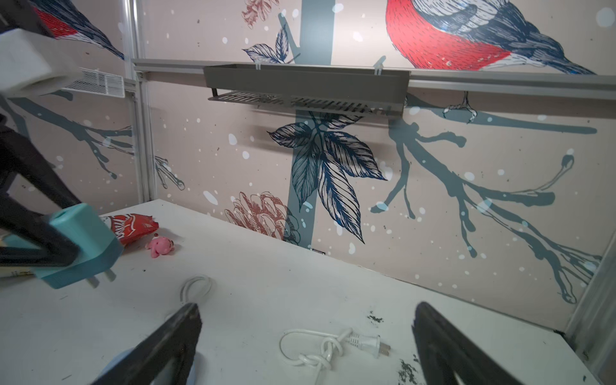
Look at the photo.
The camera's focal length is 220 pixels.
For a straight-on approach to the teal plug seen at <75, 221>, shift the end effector 15.6 cm to the left and 0.3 cm up.
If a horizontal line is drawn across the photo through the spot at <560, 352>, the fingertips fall above it.
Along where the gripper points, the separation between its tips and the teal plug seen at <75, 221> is 6.2 cm.
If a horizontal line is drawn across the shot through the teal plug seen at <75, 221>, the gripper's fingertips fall below it.
